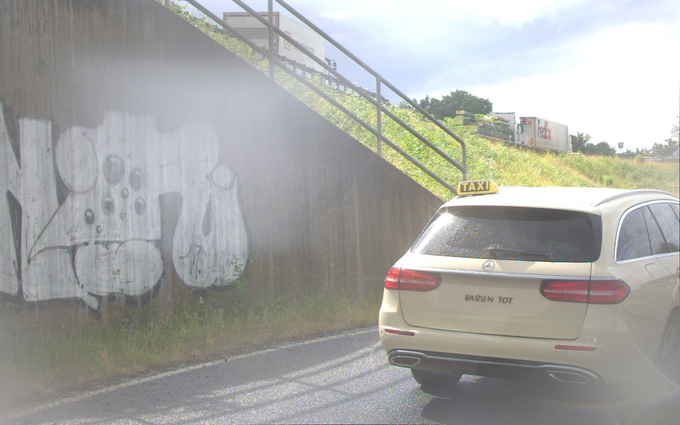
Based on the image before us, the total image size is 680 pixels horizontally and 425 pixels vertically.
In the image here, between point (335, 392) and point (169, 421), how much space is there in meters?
1.56

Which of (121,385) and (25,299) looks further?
(25,299)

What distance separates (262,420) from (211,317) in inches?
224

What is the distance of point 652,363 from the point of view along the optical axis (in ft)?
24.3

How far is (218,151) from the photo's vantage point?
13.9 m

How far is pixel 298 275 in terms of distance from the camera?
14.9 meters

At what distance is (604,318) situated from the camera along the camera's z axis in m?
7.21

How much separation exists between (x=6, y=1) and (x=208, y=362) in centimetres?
395

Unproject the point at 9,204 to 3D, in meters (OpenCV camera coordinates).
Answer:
(-3.03, -0.03, 11.18)

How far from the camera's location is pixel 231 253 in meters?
14.0

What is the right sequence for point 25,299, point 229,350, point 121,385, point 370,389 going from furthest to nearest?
1. point 25,299
2. point 229,350
3. point 121,385
4. point 370,389

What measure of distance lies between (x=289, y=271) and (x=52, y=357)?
4.97 meters

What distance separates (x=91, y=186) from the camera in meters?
12.2

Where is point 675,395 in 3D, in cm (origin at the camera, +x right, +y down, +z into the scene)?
(219, 120, 787)

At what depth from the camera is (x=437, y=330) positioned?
765 centimetres

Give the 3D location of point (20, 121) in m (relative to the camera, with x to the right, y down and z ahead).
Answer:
(-2.98, -0.81, 11.38)

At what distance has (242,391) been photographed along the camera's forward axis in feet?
28.6

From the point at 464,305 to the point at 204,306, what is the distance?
6290mm

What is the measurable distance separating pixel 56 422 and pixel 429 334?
2.41 metres

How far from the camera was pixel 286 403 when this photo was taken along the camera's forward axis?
8249 mm

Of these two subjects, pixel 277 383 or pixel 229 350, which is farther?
pixel 229 350

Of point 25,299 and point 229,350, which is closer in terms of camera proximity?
point 229,350

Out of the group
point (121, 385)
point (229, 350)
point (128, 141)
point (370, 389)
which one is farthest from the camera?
point (128, 141)
